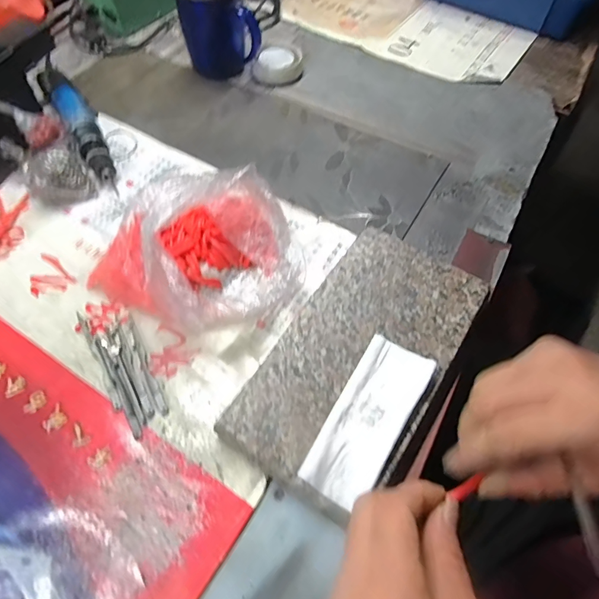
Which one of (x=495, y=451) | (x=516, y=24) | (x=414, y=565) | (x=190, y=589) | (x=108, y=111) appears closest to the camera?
(x=414, y=565)

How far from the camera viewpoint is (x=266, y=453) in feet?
0.980

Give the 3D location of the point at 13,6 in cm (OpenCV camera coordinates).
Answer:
(-45.9, -47.1, 63.6)

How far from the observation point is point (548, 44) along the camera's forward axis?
0.641m

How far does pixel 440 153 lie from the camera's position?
501 millimetres

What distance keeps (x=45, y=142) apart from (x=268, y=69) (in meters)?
0.318

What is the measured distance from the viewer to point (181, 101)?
1.863 feet

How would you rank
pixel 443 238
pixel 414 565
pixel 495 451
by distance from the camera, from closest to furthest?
pixel 414 565 < pixel 495 451 < pixel 443 238

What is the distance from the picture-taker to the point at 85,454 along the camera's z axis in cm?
32.2

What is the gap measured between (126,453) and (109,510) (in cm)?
4.1

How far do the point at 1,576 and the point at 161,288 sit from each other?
23.3cm

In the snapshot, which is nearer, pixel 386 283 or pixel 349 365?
pixel 349 365

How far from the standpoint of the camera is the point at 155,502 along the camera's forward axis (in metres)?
0.303

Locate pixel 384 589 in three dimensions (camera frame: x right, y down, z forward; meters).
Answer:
(0.037, 0.126, 0.172)

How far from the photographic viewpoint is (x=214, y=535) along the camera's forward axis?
0.291m

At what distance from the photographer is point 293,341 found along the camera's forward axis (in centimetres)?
34.5

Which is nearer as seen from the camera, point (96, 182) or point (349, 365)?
point (349, 365)

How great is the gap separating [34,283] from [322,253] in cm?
29.9

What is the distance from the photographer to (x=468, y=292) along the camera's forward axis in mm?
367

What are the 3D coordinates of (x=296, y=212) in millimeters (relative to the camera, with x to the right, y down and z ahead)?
(-3, -98, 449)

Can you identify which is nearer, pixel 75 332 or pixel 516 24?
pixel 75 332

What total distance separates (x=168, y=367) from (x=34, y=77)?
471mm

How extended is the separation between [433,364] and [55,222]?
0.429 metres
